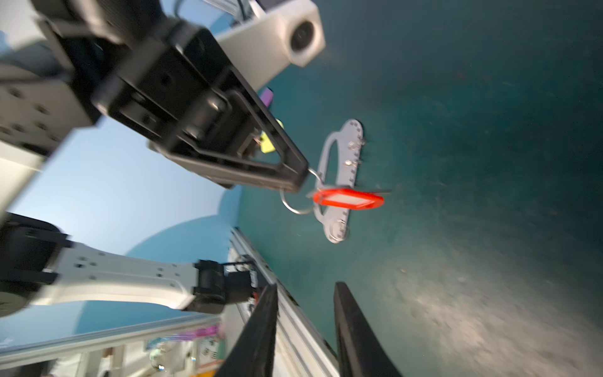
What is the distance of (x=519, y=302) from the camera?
0.127 m

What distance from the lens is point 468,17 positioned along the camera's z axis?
0.171 meters

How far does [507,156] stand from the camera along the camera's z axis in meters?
0.140

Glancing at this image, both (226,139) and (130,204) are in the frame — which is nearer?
(226,139)

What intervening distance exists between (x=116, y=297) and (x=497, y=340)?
0.448m

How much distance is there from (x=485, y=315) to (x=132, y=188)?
31.76 inches

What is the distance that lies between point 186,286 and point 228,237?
1.310 feet

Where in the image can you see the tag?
[347,199]

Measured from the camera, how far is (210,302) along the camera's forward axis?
0.407 meters

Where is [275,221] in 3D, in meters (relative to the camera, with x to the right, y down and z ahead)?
(-0.058, 0.096, 0.450)

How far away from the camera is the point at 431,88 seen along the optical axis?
0.190 meters

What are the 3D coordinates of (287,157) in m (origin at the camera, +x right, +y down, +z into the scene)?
(-0.008, -0.007, 0.106)

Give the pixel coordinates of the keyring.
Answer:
(354, 129)

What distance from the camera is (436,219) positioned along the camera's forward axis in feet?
0.568

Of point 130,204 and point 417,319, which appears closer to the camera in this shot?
point 417,319

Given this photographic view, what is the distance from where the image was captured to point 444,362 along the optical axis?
0.515 ft

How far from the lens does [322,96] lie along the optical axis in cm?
35.0

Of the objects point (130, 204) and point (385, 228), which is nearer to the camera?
point (385, 228)

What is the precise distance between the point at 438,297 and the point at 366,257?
0.244 feet
